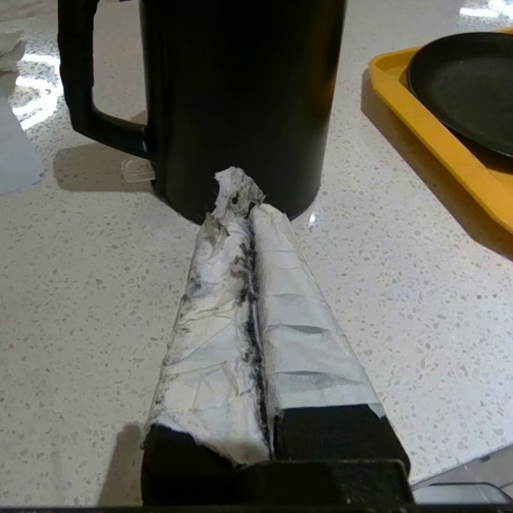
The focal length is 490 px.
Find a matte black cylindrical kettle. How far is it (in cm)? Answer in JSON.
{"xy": [244, 83], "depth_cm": 28.6}
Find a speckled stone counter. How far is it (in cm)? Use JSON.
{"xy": [17, 347], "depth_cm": 31.9}
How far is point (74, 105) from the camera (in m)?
0.328
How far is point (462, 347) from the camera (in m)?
0.313
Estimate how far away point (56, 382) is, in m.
0.304
